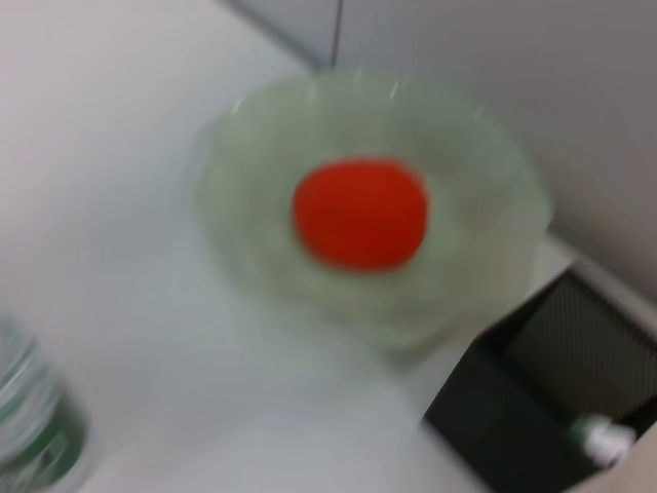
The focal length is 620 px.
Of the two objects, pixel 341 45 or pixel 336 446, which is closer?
pixel 336 446

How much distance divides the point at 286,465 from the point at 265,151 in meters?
0.207

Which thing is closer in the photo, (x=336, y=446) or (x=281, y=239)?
(x=336, y=446)

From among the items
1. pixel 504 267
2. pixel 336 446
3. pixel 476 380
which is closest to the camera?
pixel 476 380

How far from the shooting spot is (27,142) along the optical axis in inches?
17.41

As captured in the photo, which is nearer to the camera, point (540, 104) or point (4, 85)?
point (540, 104)

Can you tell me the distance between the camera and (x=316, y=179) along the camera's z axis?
381mm

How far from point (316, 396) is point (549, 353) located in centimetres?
13.0

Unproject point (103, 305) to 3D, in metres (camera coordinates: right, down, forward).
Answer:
(-0.139, 0.034, 0.375)

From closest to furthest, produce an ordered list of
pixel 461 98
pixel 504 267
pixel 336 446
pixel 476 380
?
pixel 476 380, pixel 336 446, pixel 504 267, pixel 461 98

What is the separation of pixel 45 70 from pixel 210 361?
28.2 cm

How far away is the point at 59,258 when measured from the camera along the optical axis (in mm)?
391

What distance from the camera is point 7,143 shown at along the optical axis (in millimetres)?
440

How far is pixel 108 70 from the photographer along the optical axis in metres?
0.494

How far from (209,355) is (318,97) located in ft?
0.640

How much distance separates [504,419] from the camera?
291mm

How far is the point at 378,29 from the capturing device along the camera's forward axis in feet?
1.512

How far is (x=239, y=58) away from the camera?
0.520 meters

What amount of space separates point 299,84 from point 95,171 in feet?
0.502

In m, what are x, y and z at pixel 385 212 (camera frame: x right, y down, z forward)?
(0.030, -0.022, 0.372)

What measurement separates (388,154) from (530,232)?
0.402 ft

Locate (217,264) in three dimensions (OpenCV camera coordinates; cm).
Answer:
(-7.6, 1.1, 40.1)

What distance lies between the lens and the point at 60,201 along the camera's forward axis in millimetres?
416
